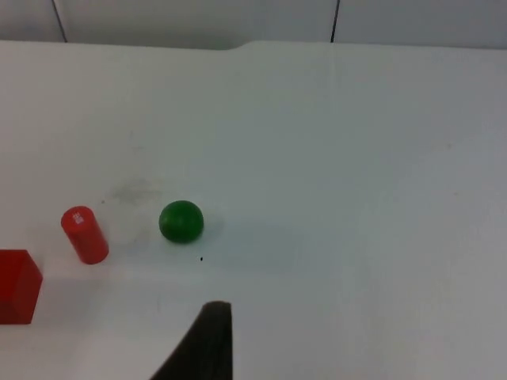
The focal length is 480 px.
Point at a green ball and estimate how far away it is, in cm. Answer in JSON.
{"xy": [181, 221], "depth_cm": 46.6}
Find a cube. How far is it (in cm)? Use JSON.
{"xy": [17, 287], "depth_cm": 40.8}
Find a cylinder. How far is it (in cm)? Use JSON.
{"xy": [84, 234], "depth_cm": 43.3}
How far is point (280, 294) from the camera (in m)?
0.458
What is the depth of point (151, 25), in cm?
72.1
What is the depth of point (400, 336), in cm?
43.6
